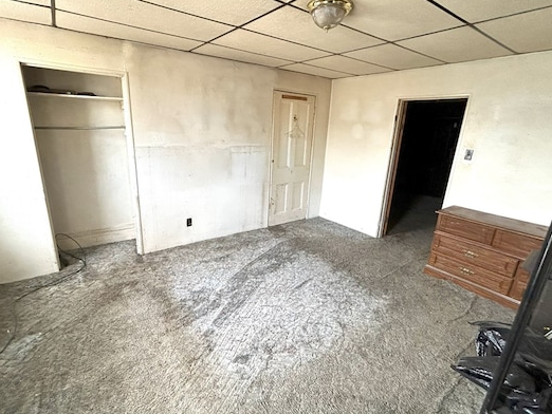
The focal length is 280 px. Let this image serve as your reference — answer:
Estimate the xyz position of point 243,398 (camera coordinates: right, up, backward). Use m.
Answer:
(-0.19, -1.10, -1.59)

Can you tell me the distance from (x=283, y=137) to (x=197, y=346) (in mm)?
3052

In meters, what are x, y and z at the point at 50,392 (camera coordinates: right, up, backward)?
(-1.30, -1.06, -1.53)

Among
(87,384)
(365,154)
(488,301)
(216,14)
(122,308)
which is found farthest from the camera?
(365,154)

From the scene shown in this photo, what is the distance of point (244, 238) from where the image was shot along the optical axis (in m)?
3.86

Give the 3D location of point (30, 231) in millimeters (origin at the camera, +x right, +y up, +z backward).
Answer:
(-2327, -233, -2513)

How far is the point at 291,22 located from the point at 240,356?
7.87 ft

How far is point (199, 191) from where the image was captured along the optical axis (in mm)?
3477

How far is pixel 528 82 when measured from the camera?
2649 millimetres

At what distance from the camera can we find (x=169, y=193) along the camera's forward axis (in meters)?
3.24

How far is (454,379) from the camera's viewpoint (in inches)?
70.7

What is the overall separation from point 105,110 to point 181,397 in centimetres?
309

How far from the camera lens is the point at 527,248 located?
2.50 metres

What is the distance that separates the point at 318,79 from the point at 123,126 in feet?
9.36

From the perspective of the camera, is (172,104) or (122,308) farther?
(172,104)

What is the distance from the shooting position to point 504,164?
2872 mm

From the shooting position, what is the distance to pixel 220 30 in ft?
7.30

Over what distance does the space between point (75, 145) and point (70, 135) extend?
111mm

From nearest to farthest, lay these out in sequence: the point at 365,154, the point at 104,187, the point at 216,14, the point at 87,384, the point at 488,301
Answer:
1. the point at 87,384
2. the point at 216,14
3. the point at 488,301
4. the point at 104,187
5. the point at 365,154

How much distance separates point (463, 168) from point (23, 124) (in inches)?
172

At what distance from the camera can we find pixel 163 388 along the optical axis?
1.61 meters

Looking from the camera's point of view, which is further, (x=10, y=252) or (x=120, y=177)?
(x=120, y=177)

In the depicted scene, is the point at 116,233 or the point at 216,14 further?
the point at 116,233
